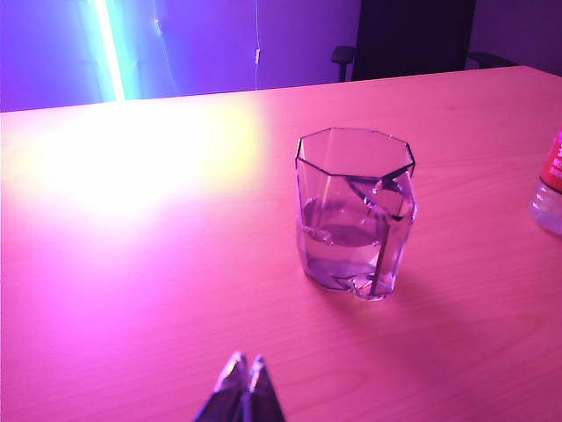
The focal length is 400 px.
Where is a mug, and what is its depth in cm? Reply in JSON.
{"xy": [356, 212], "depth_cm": 24.2}
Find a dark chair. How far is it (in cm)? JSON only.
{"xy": [413, 40], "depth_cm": 164.6}
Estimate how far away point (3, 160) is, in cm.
48.3
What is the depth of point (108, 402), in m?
0.23
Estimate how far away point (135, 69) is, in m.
1.68
